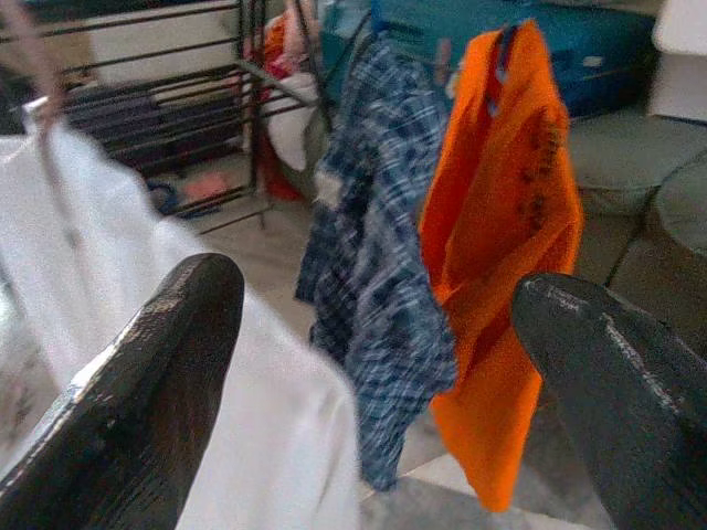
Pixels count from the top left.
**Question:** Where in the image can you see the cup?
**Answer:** Cup not visible

**Question:** 100 cm — is the orange shirt closer than that to the camera? Reply YES or NO.
**Answer:** YES

**Question:** Give the pixel coordinates of the blue plaid shirt.
**Answer:** column 381, row 275

